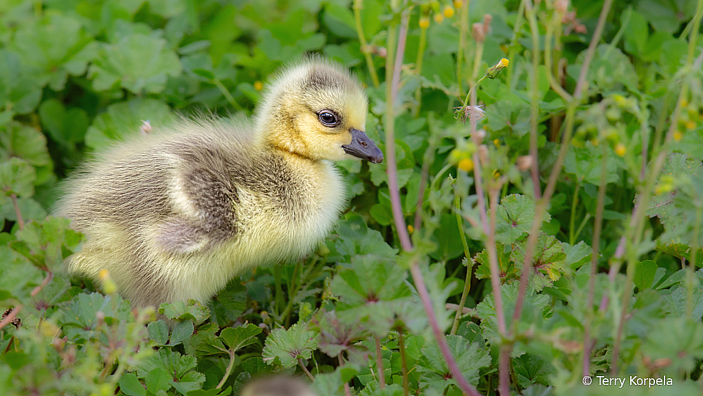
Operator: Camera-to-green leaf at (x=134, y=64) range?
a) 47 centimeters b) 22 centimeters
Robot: a
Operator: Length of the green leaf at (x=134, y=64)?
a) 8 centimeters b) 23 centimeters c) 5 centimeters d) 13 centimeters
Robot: c
